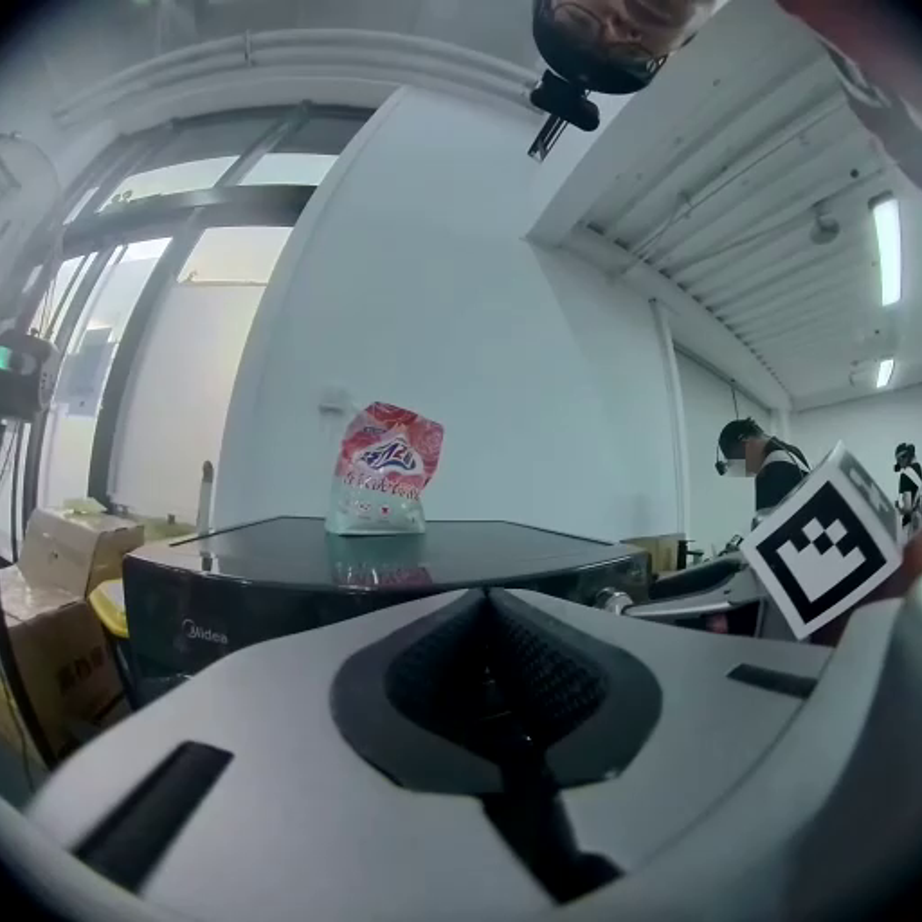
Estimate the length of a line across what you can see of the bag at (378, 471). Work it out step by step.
Real size ≈ 16.8 cm
Edges: (338, 463), (426, 482)
Size in the image = √((426 − 338)² + (482 − 463)²) = 90 px
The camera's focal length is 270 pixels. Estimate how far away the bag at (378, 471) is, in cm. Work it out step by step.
Distance from the camera = focal length × real size / size in the image = 270 × 16.8 / 90 = 50.4 cm
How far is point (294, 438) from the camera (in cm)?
85.0
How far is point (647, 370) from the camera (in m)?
1.645
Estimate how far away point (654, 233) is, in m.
1.398
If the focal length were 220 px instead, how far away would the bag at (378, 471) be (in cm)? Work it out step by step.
Distance from the camera = focal length × real size / size in the image = 220 × 16.8 / 90 = 41.1 cm
